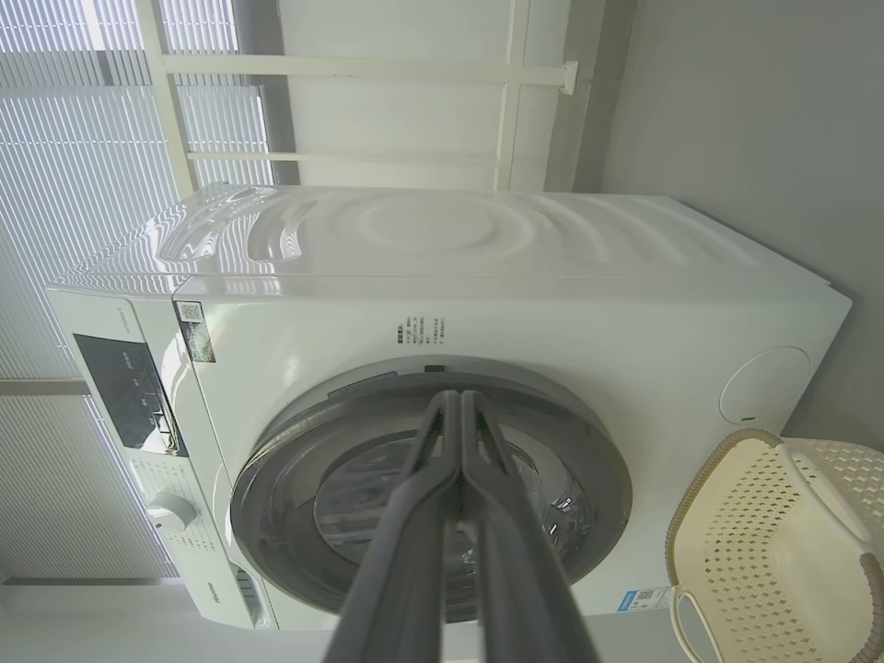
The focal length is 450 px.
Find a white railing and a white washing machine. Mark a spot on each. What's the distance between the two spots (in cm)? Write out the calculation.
White railing: pixel (507, 72), depth ≈ 101.9 cm
White washing machine: pixel (298, 305), depth ≈ 41.6 cm
Gap across the image ≈ 62.7 cm
Depth gap = 101.9 − 41.6 = 60.3 cm
Distance = √(gap across the image² + depth gap²) = √(62.7² + 60.3²) = 87.0 cm
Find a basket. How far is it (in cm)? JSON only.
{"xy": [827, 567], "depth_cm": 47.7}
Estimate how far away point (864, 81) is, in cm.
42.3
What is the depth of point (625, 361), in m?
0.455
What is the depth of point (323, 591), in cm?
59.2
